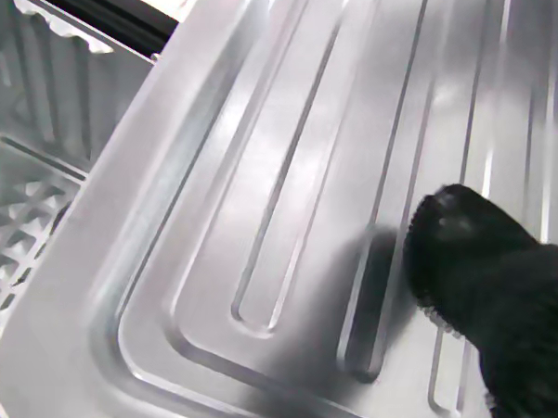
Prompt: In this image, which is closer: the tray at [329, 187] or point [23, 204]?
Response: tray at [329, 187]

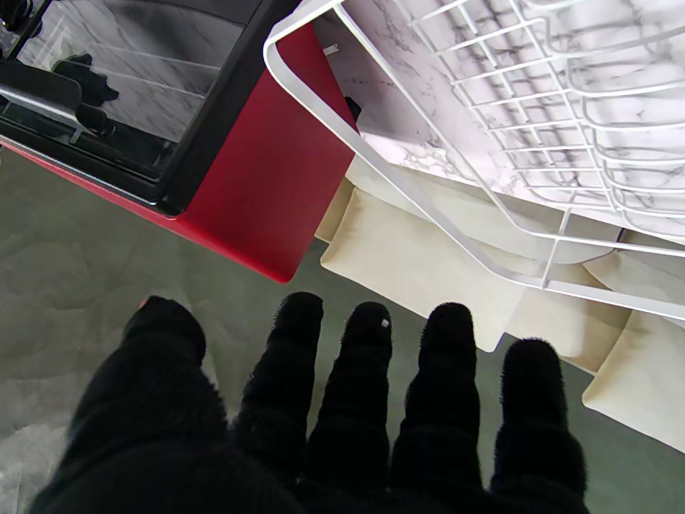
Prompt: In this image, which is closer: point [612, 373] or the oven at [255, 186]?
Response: oven at [255, 186]

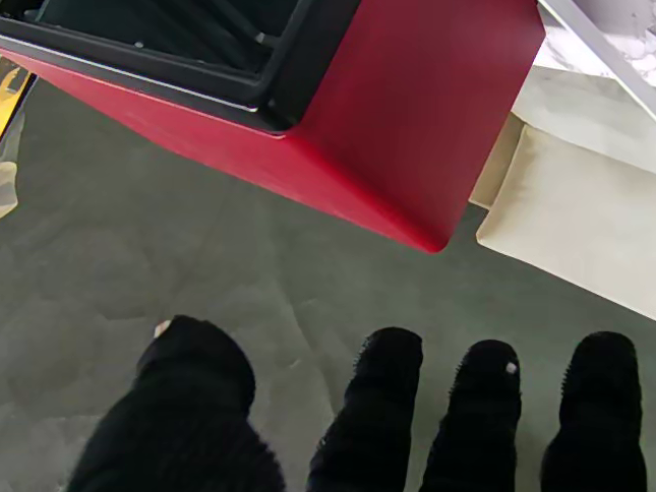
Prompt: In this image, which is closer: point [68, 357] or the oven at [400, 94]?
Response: oven at [400, 94]

